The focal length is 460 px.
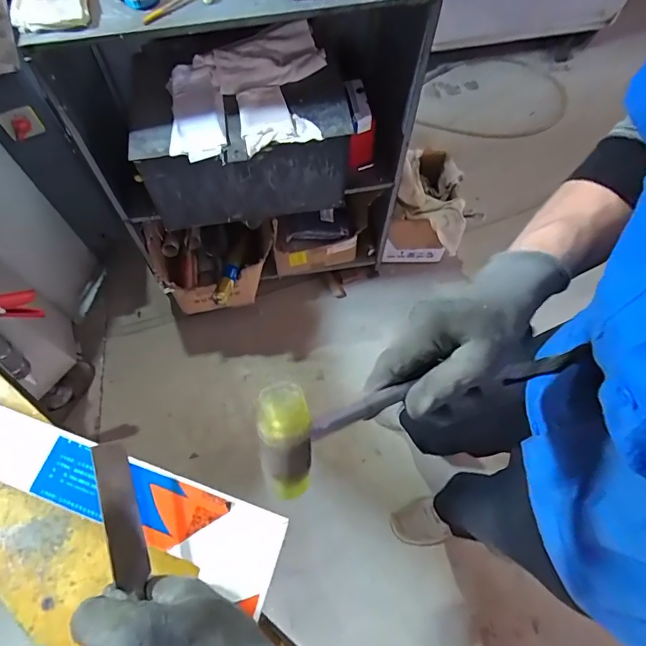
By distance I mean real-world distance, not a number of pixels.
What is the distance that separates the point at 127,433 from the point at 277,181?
873mm

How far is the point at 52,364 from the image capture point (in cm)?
128.9

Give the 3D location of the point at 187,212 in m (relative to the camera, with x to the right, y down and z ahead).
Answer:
(-0.322, -0.263, 1.043)

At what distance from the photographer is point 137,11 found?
0.70 m

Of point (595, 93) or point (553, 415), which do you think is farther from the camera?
point (595, 93)

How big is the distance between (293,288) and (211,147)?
2.371ft

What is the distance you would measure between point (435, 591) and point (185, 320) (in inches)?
40.72

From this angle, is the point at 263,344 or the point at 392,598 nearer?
the point at 392,598

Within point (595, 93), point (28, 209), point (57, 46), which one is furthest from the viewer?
point (595, 93)

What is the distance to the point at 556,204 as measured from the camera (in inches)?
16.37

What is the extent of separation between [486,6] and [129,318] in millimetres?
1654

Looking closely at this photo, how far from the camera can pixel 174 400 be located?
4.605 ft

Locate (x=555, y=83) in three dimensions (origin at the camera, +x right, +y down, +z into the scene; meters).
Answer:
(0.971, -1.012, 1.902)

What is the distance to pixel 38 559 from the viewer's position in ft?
1.29

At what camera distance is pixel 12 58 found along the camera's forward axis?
906 millimetres

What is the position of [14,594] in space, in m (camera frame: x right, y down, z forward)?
(-0.256, 0.223, 0.384)

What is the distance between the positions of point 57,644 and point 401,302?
1.27m

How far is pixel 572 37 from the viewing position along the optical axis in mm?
1923

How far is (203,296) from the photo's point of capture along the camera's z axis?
4.453 feet

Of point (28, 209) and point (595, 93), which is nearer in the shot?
point (28, 209)

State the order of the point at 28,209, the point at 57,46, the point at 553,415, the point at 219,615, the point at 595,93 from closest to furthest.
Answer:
the point at 219,615, the point at 553,415, the point at 57,46, the point at 28,209, the point at 595,93

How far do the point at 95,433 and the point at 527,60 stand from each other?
86.90 inches

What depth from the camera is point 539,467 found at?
1.637 feet
